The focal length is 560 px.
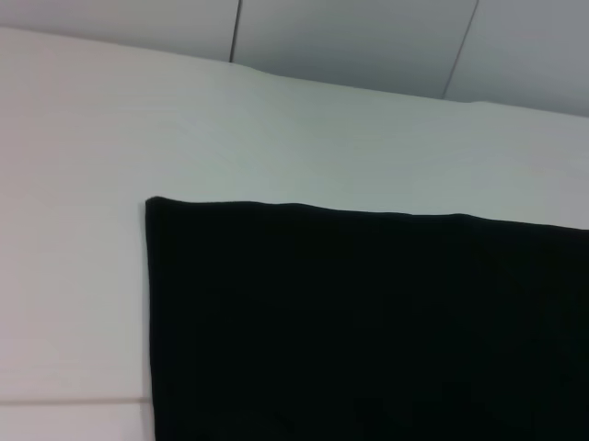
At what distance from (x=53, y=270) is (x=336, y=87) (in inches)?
21.34

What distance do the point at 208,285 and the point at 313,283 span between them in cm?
7.5

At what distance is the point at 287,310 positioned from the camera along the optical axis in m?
0.368

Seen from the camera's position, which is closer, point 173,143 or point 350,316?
point 350,316

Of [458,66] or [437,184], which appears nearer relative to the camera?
[437,184]

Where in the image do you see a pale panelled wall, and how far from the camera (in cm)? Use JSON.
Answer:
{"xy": [350, 38], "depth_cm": 83.2}

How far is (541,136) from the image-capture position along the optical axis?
814mm

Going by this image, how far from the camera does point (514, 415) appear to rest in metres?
0.329

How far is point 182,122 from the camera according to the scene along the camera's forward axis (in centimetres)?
58.5

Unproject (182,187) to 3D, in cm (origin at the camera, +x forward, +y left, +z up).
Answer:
(47.4, 8.9, 3.1)

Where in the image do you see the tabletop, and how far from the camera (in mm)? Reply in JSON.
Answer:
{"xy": [277, 120], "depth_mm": 646}

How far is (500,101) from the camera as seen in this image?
3.121 feet

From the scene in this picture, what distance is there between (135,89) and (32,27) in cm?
19.8

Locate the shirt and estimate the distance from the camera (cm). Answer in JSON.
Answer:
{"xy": [368, 322], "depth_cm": 37.4}

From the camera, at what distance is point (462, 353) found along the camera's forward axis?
367 millimetres

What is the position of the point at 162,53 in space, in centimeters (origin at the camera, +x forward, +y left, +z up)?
(75.8, 16.9, 22.9)

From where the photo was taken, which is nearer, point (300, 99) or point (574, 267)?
point (574, 267)

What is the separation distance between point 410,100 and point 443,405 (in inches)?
23.21

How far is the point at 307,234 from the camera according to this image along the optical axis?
450mm

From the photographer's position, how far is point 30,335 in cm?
30.7
